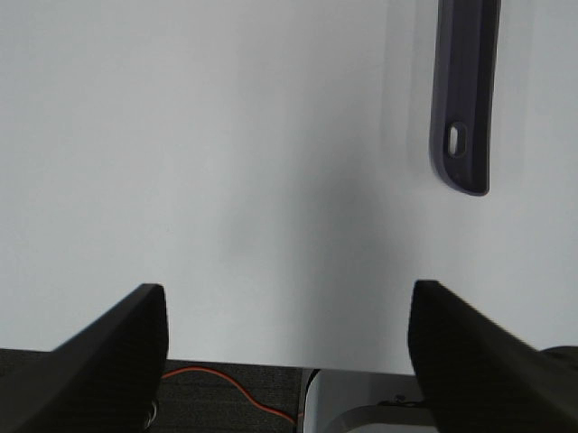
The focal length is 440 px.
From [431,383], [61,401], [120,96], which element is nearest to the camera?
[61,401]

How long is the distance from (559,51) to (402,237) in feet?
0.483

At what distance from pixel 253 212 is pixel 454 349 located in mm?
185

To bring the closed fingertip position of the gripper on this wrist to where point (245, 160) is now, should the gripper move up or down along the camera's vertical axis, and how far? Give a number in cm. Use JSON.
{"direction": "up", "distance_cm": 5.4}

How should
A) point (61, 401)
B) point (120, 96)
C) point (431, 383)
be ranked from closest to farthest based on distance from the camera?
point (61, 401) → point (431, 383) → point (120, 96)

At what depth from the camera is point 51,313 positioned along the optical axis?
0.269m

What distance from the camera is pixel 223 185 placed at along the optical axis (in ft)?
0.881

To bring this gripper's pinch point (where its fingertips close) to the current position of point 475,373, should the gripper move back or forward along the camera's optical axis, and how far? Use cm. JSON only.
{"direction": "back", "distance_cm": 3.5}

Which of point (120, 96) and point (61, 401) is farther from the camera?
point (120, 96)

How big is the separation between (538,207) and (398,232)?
0.087 metres

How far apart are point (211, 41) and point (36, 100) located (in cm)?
10.8

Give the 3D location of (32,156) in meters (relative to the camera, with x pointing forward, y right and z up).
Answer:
(0.265, -0.150, 0.024)

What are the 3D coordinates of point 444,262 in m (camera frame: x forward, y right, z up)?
(0.275, 0.097, -0.040)

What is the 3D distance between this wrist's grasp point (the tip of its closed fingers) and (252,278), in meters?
0.153

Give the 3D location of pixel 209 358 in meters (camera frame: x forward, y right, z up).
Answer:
(0.271, -0.047, -0.098)

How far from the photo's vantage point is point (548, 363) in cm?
8.0

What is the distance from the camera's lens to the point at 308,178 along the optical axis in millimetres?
270

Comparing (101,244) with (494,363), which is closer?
(494,363)

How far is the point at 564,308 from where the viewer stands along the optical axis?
278 millimetres

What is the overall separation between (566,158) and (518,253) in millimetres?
65

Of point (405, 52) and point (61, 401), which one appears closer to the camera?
point (61, 401)

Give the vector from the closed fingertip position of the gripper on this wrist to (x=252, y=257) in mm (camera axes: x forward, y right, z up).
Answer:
(150, -21, -5)

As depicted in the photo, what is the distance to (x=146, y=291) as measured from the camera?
10.9cm

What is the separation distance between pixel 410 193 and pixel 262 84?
4.39 inches

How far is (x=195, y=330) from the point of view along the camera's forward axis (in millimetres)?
271

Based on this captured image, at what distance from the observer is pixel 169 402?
104.4cm

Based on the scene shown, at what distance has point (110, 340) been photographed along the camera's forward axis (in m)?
0.087
